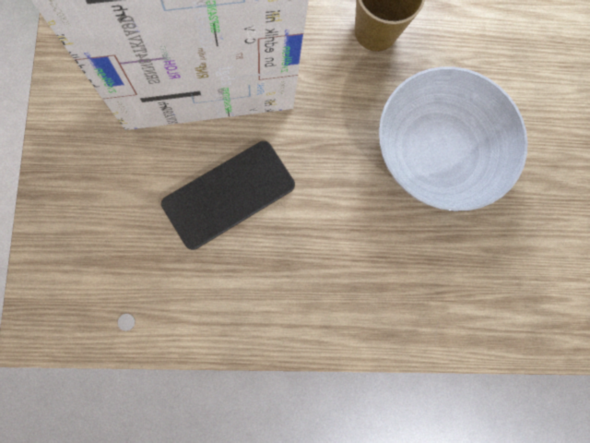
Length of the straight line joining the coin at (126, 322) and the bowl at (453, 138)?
463 millimetres
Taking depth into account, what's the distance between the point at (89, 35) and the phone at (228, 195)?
247 millimetres
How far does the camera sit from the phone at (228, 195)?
628 millimetres
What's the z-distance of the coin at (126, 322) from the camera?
599 millimetres
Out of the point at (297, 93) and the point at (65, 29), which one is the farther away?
the point at (297, 93)
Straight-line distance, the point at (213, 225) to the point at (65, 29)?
270 millimetres
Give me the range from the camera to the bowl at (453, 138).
664 millimetres
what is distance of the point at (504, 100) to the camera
631 millimetres
